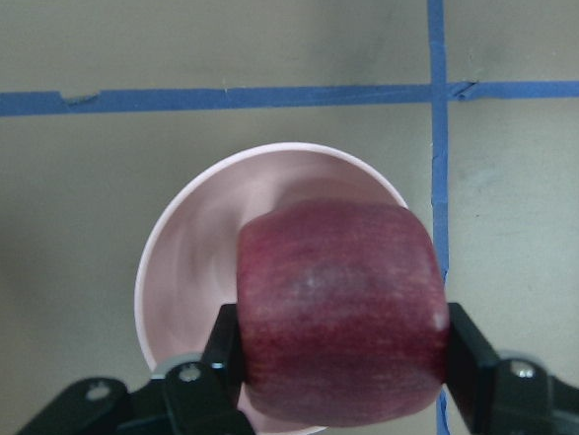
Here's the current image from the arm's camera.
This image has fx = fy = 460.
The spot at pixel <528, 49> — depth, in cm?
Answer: The camera is 26.2cm from the spot at pixel <528, 49>.
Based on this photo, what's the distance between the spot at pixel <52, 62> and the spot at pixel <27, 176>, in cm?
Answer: My estimate is 5.0cm.
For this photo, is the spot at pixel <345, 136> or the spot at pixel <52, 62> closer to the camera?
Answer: It looks like the spot at pixel <52, 62> is nearer.
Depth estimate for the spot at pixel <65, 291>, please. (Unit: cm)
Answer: 21.2cm or so.
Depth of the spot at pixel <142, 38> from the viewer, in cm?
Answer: Around 20.8cm.
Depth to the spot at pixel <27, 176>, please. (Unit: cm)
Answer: Roughly 20.2cm from the viewpoint.
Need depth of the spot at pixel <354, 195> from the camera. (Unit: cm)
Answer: Roughly 21.0cm from the viewpoint.
